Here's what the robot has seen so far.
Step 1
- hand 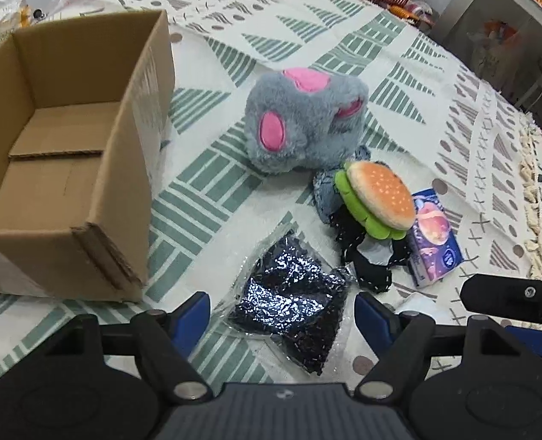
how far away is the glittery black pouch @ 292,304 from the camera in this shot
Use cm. The depth of the glittery black pouch @ 292,304 is 17.3cm.
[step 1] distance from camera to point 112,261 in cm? The image puts point 112,261 at a depth of 12.5cm.
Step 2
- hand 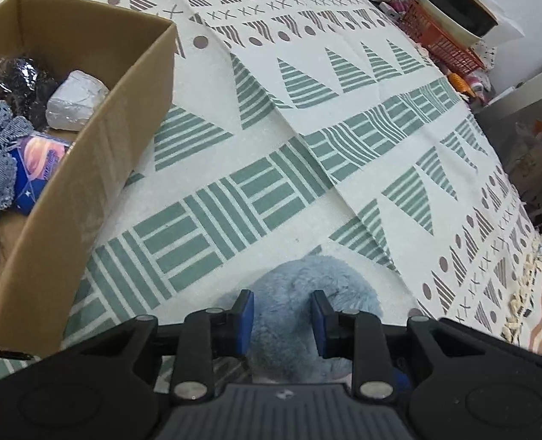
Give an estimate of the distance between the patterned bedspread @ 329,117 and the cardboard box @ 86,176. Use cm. The distance from the patterned bedspread @ 329,117 to the cardboard box @ 86,176 is 25.4cm.
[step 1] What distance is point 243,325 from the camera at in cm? Point 243,325 lies at roughly 17.1cm from the camera.
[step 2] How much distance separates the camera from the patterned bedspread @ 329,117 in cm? The patterned bedspread @ 329,117 appears at a camera distance of 31.6cm.
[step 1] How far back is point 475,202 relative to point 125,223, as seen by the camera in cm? Depth-wise, point 475,202 exceeds point 125,223 by 15.8cm.
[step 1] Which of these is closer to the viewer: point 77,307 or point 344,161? Looking at point 77,307 and point 344,161, the camera sits closer to point 77,307.
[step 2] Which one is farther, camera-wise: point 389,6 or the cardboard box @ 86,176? Between point 389,6 and the cardboard box @ 86,176, the more distant from the lens is point 389,6.
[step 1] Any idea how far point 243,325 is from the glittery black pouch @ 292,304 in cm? Between point 243,325 and the glittery black pouch @ 292,304, the distance is 3.0cm.
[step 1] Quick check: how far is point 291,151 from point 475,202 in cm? distance from point 291,151 to point 475,202 is roughly 23.3cm
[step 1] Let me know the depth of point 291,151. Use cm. Point 291,151 has a depth from the camera of 20.2cm.
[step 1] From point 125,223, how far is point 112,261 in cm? The vector from point 125,223 to point 112,261 has a length of 2.1cm.
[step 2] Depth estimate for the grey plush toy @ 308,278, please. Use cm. From where the picture was taken, the grey plush toy @ 308,278 is about 16.2cm away.
